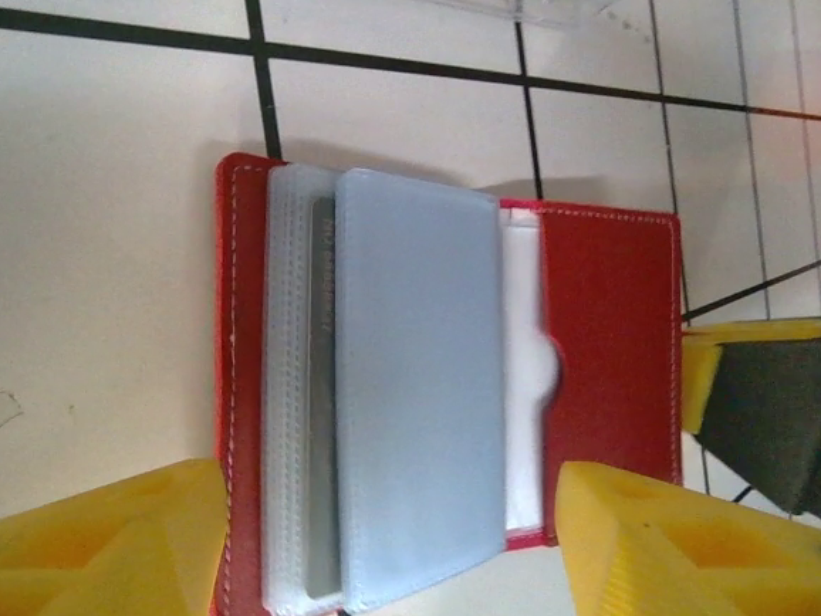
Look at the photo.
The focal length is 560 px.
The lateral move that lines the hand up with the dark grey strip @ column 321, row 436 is 1.4 centimetres to the left.
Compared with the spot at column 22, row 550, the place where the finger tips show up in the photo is higher.
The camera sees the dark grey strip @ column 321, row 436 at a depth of 12.1 centimetres.
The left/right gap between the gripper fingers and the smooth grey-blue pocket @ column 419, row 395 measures 0.8 centimetres to the right.
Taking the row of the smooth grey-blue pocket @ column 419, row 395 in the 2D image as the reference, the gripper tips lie below it.
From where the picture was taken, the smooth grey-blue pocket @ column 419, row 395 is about 13.4 centimetres away.
